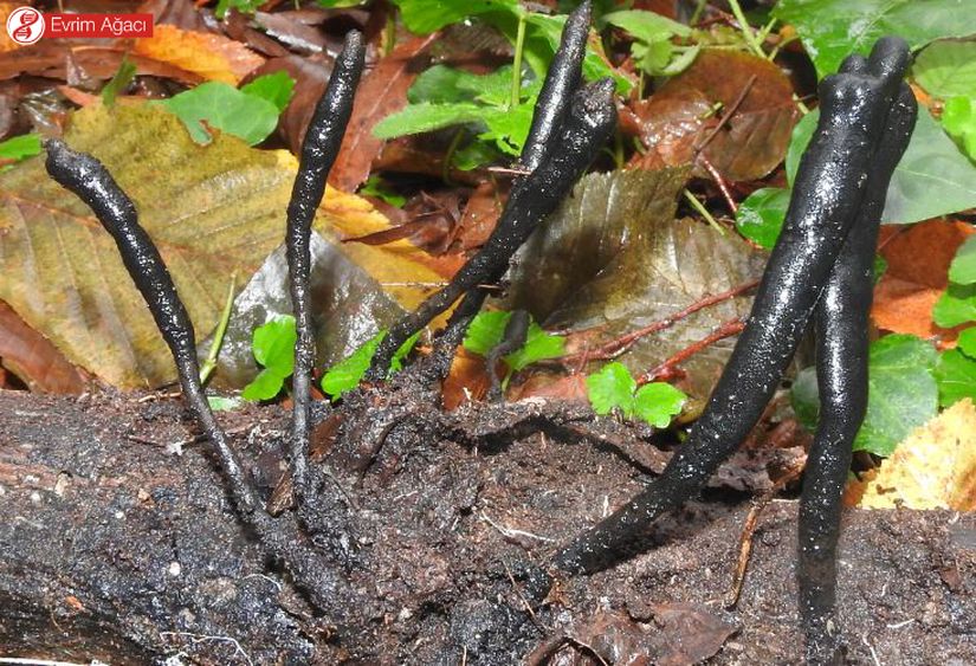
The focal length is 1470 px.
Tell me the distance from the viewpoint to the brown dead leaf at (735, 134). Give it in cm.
28.3

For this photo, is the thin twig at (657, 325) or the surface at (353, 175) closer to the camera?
thin twig at (657, 325)

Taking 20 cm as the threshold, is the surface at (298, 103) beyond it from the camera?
Yep

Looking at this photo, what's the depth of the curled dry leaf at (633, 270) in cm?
25.3

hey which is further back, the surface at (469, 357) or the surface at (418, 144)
surface at (418, 144)

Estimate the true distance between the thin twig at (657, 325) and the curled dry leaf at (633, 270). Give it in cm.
1.2

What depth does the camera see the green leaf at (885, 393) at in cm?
22.5

